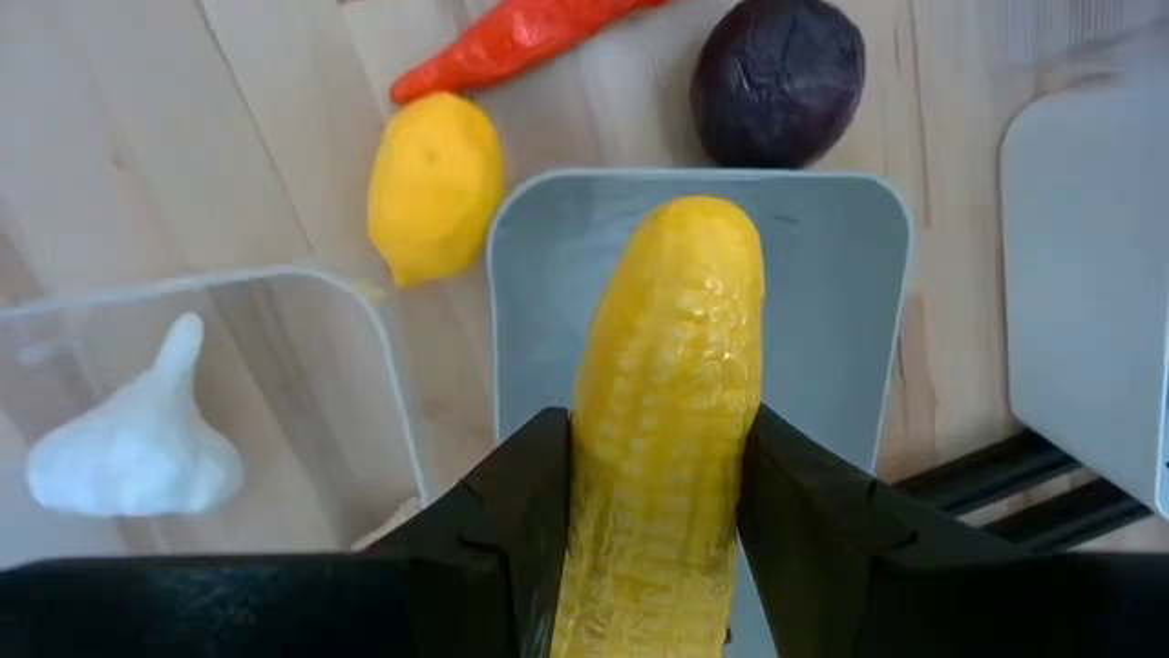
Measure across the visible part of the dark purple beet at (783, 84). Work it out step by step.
Physical size ~ 5.9 cm
Opposite edges: (691, 84), (863, 84)
Size in the image = 863 - 691 = 172 px
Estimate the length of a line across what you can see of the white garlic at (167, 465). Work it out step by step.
Physical size ~ 5.1 cm
Opposite edges: (108, 398), (207, 511)
Size in the image = sqrt((207 - 108)**2 + (511 - 398)**2) = 150 px
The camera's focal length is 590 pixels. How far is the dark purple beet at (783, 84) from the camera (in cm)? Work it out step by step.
Distance = focal length * physical size / size in the image = 590 * 5.9 / 172 = 20.2 cm
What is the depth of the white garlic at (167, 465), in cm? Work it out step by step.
Distance = focal length * physical size / size in the image = 590 * 5.1 / 150 = 20.1 cm
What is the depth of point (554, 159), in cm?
24.0
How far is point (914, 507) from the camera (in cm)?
6.7
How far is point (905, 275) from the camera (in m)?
0.189
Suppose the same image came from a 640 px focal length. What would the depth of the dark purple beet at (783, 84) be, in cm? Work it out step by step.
Distance = focal length * physical size / size in the image = 640 * 5.9 / 172 = 22.0 cm
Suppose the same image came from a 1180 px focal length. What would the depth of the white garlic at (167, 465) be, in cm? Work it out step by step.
Distance = focal length * physical size / size in the image = 1180 * 5.1 / 150 = 40.1 cm
